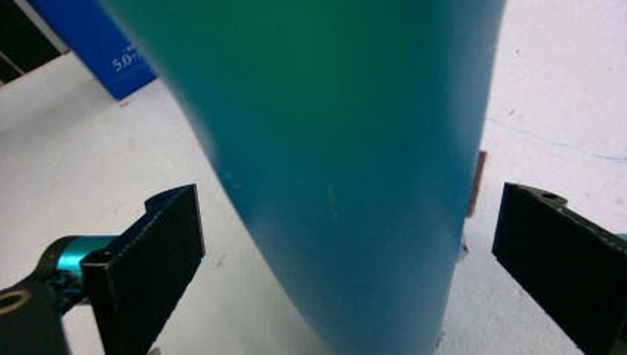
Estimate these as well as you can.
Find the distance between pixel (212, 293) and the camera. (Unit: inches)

About 6.7 inches.

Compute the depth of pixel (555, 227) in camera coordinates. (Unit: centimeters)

The camera is 7.6 centimeters from pixel (555, 227).

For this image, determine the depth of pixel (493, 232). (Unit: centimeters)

Pixel (493, 232) sits about 15.9 centimeters away.

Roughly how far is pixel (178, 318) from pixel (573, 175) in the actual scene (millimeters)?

Looks like 221 millimeters.

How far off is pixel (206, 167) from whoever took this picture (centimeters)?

Close to 23.5 centimeters.

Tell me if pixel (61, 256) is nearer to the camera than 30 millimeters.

no

